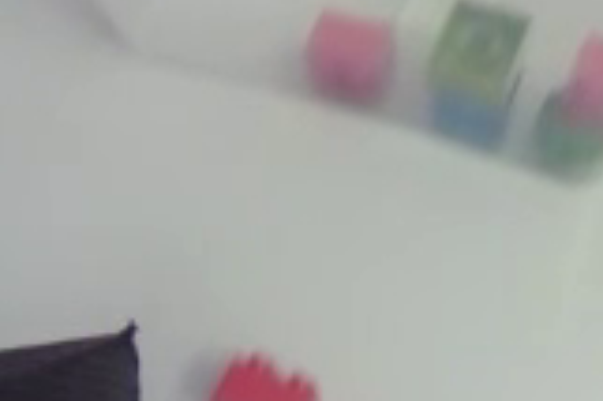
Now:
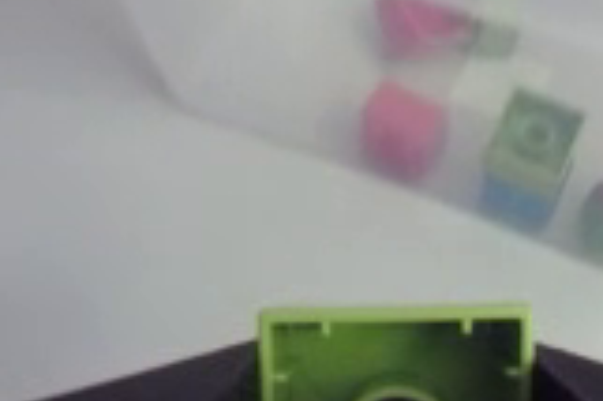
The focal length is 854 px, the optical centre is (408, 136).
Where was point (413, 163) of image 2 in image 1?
[365, 88]
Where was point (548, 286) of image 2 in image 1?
[510, 207]
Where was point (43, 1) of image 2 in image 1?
out of view
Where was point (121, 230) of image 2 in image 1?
[81, 179]
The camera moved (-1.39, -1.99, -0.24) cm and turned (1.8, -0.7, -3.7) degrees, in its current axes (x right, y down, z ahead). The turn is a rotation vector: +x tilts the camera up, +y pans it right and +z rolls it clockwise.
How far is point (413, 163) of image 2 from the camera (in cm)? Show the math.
Match in image 1: (365, 88)
Lens distortion: small
With the camera's turn undone = (365, 88) rotated by (-1.8, 0.7, 3.7) degrees = (378, 113)
Shift in y = 113 − 163 = -50 px
Pixels from centre = 113 − 136 = -23 px
Depth = (focal length × move down − pixels from centre × move ahead) ÷ shift = (854 × (-1.99) − (-23) × (-0.24)) ÷ (-50) = (-1699.46 − 5.52) ÷ (-50) = -1704.98 ÷ (-50) = 34.1 cm
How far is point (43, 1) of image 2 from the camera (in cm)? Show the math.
Match in image 1: out of view, so can't triangulate
Depth ≈ 41.7 cm
